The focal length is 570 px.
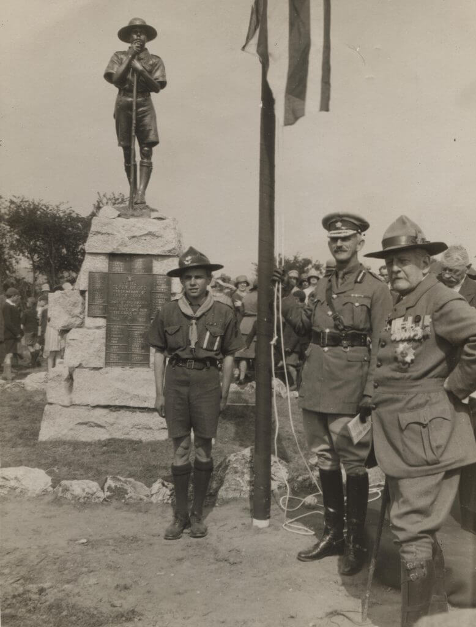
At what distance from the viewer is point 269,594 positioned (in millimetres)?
3361

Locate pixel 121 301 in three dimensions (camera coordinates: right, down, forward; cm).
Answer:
(-138, -14, 674)

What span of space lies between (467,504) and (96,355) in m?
4.50

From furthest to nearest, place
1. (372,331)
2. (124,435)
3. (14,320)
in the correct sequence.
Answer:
(14,320) → (124,435) → (372,331)

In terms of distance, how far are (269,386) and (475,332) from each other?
1.98 metres

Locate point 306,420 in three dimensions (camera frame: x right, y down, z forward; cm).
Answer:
(48, 76, 405)

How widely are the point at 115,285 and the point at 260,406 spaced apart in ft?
9.93

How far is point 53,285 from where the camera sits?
2289cm

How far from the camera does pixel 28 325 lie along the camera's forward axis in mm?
14086

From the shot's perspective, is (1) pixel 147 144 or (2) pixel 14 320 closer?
(1) pixel 147 144

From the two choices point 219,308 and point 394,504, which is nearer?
point 394,504

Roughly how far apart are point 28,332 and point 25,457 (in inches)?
340

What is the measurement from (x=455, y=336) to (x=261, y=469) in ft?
7.05

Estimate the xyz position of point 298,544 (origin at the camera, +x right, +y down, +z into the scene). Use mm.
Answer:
(438, 1657, 4109)

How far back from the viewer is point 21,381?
410 inches

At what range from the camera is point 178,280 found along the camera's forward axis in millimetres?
6801

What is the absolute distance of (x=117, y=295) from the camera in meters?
6.75

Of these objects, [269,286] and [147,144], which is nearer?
[269,286]

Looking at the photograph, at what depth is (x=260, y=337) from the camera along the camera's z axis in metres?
4.46

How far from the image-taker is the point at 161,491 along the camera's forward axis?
16.4ft

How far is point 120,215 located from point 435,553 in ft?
17.2

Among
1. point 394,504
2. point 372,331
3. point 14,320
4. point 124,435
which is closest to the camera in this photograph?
point 394,504

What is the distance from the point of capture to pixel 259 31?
4.18 metres
